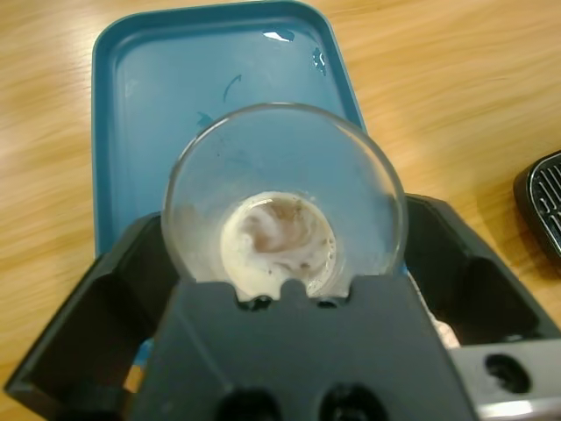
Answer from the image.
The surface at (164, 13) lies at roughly 18.9 centimeters from the camera.
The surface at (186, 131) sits 17.6 centimeters from the camera.
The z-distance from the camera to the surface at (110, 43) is 18.5 centimeters.
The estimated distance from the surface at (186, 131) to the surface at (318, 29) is 13.2 centimeters.
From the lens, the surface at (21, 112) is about 17.2 centimeters away.
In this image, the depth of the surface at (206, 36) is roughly 19.9 centimeters.
